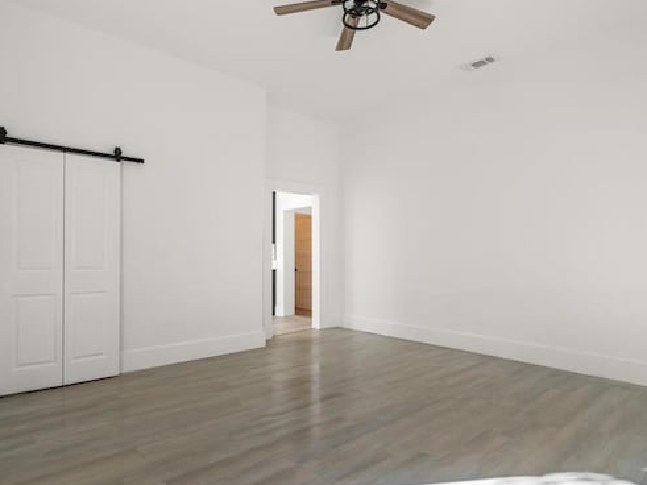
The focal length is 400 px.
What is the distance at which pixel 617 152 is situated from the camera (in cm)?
404

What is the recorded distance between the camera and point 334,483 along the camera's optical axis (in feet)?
6.79

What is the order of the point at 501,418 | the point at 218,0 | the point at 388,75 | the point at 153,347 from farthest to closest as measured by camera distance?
the point at 388,75
the point at 153,347
the point at 218,0
the point at 501,418

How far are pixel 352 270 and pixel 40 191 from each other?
4377 millimetres

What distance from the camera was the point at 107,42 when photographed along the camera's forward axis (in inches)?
160

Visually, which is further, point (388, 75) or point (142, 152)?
point (388, 75)

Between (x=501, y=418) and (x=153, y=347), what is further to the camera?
(x=153, y=347)

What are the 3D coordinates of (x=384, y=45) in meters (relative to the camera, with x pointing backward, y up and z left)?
(-4.37, 2.09, -0.64)

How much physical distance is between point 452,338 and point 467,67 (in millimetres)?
3328

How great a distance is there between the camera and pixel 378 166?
6.30 metres

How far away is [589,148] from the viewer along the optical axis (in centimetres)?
422

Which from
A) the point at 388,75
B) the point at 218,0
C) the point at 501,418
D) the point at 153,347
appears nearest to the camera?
the point at 501,418

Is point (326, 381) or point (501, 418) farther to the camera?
point (326, 381)

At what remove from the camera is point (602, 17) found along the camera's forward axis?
13.0 ft

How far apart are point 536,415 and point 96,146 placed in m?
4.57

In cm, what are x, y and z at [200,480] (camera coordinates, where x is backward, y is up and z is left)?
(-208, -126, 65)

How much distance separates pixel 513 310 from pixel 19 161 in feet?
17.3

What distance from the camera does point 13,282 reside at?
339 centimetres

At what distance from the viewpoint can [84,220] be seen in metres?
3.80

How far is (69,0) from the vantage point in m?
3.53

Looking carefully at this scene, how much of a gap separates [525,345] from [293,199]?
4790mm

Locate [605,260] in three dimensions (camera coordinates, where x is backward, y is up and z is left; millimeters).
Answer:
(-4080, -182, -2807)

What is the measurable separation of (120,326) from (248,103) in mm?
3092
